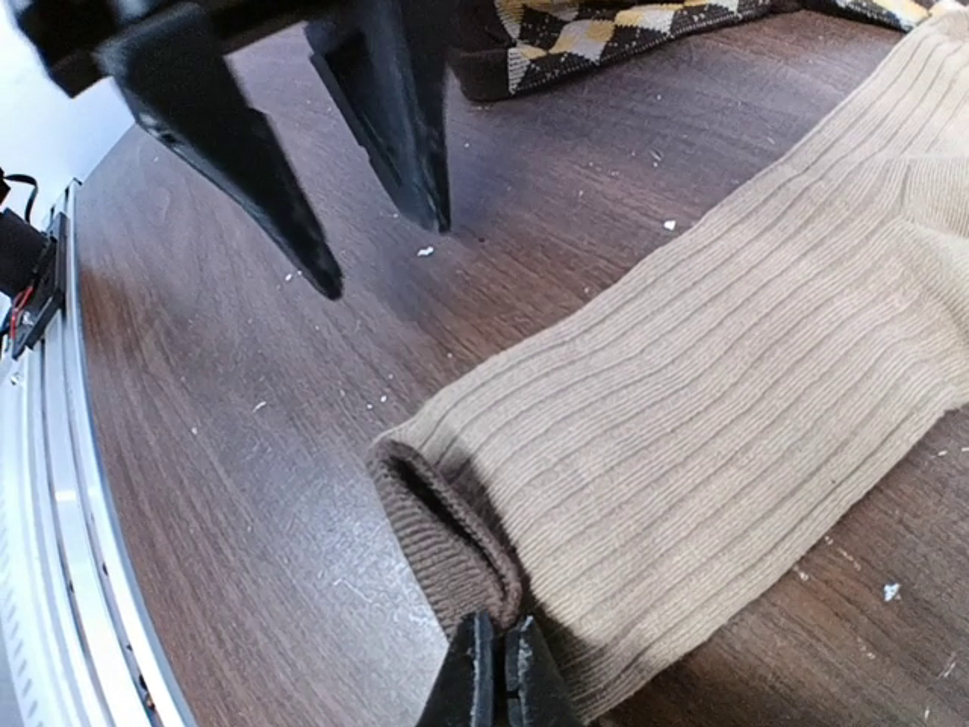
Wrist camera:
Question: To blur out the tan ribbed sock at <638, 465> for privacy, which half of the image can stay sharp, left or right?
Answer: left

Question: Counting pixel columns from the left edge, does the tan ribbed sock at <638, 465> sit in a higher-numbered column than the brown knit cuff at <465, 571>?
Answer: yes

